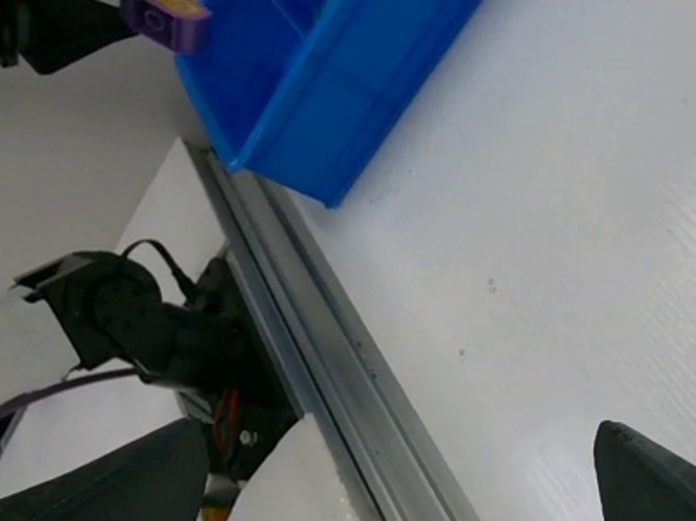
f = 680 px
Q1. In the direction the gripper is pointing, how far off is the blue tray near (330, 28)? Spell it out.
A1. Thirty-two centimetres.

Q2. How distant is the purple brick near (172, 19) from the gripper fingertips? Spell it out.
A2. Thirty-nine centimetres.

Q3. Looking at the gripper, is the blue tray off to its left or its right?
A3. Left.

